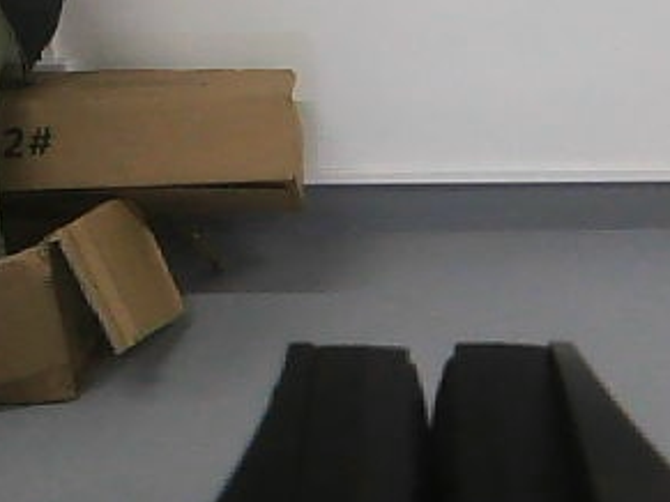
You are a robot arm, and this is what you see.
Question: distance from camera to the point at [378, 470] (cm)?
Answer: 9.7 centimeters

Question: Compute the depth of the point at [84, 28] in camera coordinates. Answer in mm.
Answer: 2093 millimeters

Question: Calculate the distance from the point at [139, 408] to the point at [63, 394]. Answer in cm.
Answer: 11.8 centimeters

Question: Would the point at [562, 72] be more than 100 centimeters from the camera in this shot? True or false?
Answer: true

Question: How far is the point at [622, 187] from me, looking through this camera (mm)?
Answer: 2188 millimeters

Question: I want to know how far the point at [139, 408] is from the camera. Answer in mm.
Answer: 1759 millimeters

